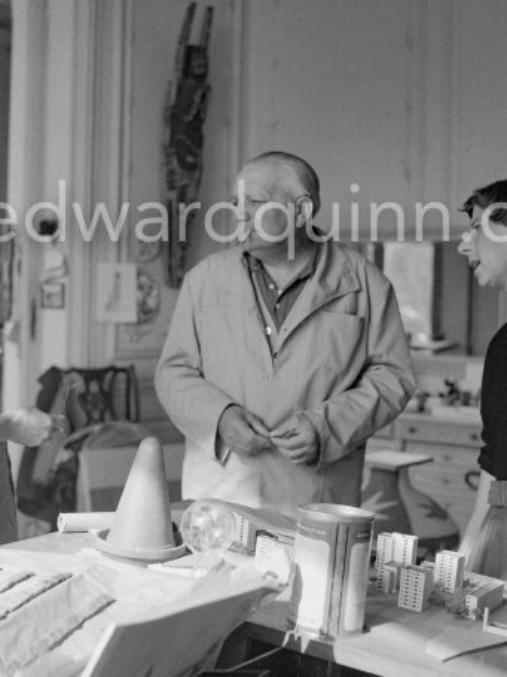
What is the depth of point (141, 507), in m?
2.00
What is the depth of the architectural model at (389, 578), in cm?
186.7
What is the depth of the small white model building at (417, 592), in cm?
180.6
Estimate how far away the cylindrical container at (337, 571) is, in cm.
168.1
